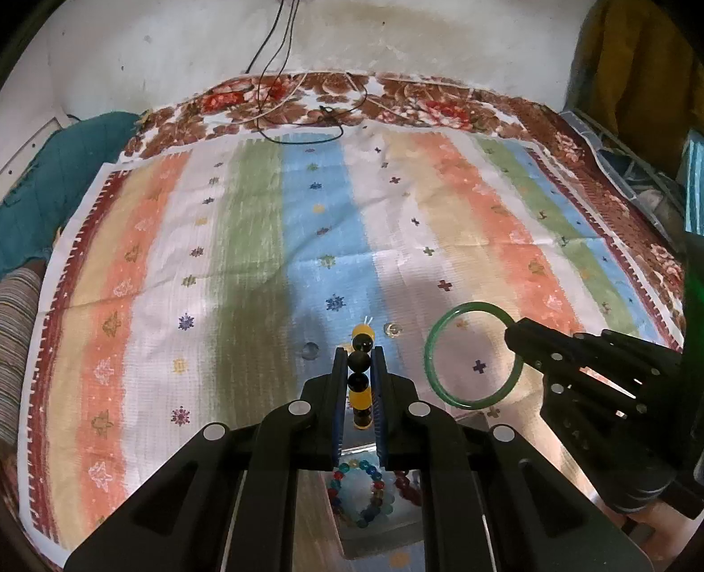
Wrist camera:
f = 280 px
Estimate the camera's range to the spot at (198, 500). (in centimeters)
3.9 centimetres
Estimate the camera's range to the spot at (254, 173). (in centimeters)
46.1 centimetres
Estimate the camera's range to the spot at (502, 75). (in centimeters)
71.1 centimetres
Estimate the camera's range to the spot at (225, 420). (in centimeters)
22.8 centimetres
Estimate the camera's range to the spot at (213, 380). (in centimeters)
25.1 centimetres
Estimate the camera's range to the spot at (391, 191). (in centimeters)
44.5 centimetres
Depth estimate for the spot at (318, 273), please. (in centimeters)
34.1 centimetres
